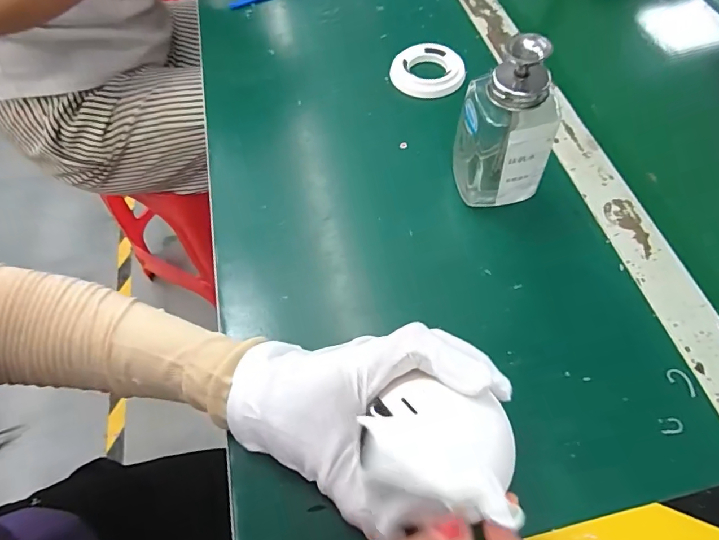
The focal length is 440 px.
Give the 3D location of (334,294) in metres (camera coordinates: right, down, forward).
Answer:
(-0.019, 0.018, 0.329)

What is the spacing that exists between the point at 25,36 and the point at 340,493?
0.714 metres

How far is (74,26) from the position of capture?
0.620 m

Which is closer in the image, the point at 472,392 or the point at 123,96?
the point at 472,392

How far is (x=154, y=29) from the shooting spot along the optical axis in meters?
0.710

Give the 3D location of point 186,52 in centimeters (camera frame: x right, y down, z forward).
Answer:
(-31.1, -39.1, 79.9)

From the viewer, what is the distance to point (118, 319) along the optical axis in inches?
10.98

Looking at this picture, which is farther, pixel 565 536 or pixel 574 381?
pixel 574 381

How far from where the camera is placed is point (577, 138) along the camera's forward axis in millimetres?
401

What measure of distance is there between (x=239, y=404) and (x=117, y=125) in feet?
1.962

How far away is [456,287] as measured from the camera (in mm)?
324

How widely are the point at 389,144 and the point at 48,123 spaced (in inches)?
21.72

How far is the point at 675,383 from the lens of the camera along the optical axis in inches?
11.19

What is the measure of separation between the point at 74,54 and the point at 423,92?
516mm

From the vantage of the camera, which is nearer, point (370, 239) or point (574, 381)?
point (574, 381)

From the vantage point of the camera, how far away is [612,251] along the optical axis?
13.26 inches

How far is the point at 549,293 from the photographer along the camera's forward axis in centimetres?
32.1

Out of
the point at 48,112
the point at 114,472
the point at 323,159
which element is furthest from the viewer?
the point at 48,112

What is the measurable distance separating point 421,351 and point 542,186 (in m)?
0.226

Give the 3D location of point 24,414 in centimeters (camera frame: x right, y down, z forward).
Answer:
(-81.6, 35.1, 108.2)

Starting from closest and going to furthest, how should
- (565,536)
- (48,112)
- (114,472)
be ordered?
(565,536), (114,472), (48,112)

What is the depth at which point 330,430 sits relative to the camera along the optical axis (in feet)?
0.719

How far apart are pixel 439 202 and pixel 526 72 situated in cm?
11.4
